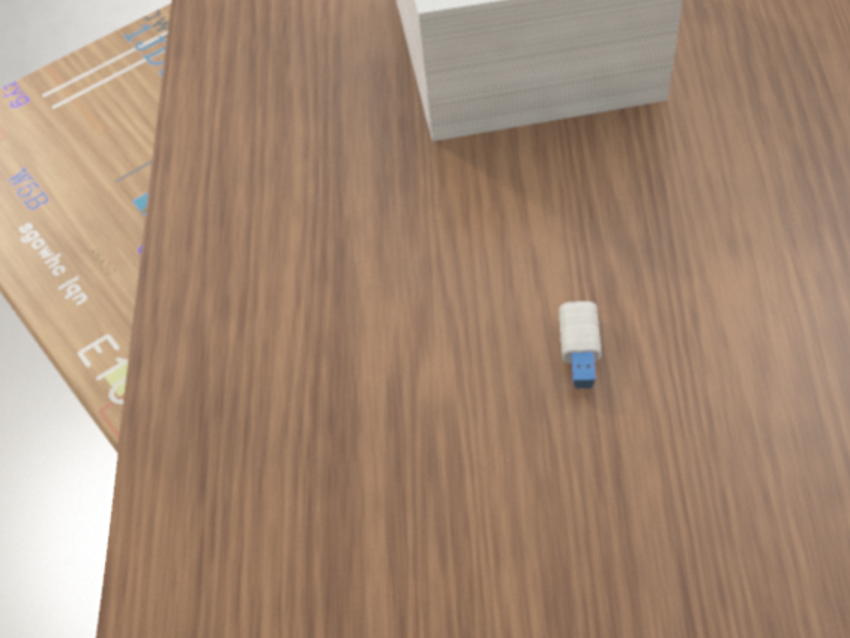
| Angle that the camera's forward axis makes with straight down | 34° |
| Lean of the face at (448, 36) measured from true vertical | 0° |
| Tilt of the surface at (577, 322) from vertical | 89° |
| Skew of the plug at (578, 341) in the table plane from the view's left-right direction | 90° |
